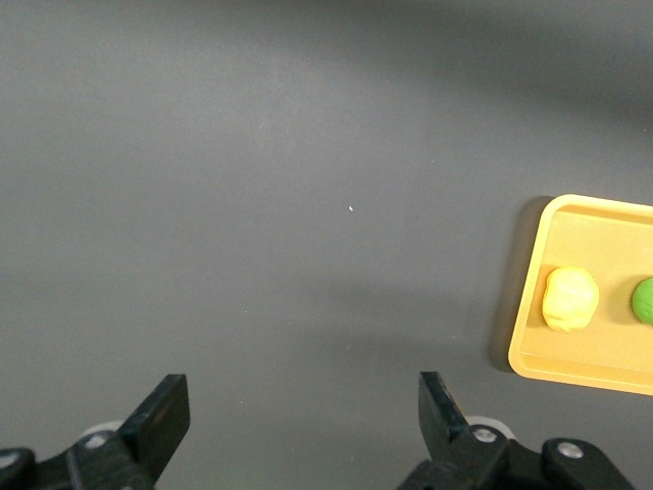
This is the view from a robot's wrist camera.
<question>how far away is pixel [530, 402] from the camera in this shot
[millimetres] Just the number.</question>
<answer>600</answer>
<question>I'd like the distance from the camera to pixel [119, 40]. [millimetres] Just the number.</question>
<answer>521</answer>
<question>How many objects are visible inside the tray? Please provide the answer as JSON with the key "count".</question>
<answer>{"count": 2}</answer>
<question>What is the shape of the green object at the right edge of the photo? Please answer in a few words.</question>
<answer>Round, like a ball</answer>
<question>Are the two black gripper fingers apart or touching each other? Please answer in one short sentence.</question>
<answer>The gripper fingers are apart.</answer>
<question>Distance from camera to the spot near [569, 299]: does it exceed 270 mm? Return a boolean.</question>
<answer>true</answer>
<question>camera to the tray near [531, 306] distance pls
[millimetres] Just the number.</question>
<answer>569</answer>
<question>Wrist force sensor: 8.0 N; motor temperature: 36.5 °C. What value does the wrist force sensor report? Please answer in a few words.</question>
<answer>8.0 N</answer>
